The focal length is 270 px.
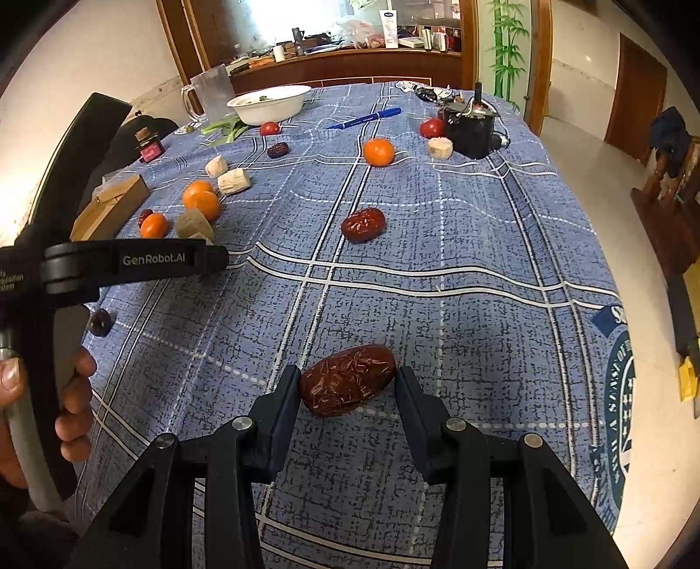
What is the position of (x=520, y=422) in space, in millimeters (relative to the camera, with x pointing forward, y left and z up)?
(93, -79, -54)

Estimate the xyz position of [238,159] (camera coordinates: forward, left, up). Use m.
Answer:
(0.312, 0.147, 0.195)

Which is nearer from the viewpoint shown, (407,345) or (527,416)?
(527,416)

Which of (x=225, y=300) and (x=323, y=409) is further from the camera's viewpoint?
(x=225, y=300)

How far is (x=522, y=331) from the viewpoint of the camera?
0.394 feet

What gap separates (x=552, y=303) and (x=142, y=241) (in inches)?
8.35

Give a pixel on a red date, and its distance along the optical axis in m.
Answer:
(348,379), 0.107 m

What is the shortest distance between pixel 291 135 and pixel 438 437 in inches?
14.49

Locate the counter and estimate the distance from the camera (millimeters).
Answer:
[481, 244], 158 millimeters

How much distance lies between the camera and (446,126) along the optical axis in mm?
235

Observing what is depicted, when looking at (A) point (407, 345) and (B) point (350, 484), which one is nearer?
(B) point (350, 484)

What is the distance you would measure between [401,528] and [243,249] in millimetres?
211

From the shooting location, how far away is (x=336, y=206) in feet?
0.705

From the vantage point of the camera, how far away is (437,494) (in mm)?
93

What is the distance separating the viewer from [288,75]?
766 millimetres

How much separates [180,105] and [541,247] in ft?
6.419

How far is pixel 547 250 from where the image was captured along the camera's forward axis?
147 mm

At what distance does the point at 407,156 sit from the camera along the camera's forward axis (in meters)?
0.245

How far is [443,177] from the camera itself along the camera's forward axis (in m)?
0.215
